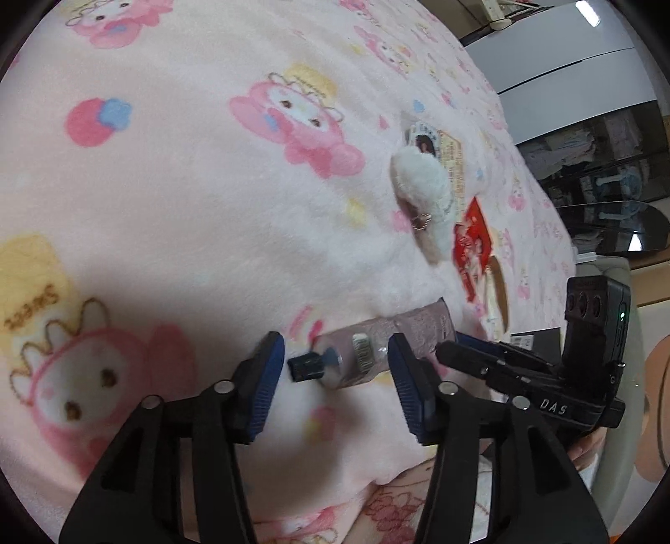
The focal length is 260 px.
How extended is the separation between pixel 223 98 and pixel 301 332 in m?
0.128

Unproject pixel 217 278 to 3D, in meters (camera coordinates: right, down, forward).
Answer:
(-0.047, 0.002, 0.097)

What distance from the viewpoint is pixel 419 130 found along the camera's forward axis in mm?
224

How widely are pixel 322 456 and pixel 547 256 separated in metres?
0.962

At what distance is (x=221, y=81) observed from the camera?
0.327 feet

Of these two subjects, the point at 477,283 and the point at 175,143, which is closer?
the point at 175,143

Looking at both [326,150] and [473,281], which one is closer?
[326,150]

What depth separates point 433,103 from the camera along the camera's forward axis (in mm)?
246

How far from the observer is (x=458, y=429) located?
0.055 m

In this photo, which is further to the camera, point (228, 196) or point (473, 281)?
point (473, 281)

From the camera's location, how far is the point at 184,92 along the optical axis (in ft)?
0.281

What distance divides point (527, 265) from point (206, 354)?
65.9 centimetres

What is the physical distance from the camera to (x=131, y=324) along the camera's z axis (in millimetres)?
69

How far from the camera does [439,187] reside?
0.602 feet

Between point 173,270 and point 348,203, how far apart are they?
105 mm

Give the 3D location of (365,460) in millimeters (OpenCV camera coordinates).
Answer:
(19, 112, 122)

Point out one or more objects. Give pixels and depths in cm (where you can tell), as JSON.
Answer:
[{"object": "pink blanket", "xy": [188, 201], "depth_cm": 8.9}, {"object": "glass table", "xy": [606, 226]}, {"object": "mauve cream tube", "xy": [377, 342], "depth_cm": 13.7}]

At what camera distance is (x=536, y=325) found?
18.79 inches
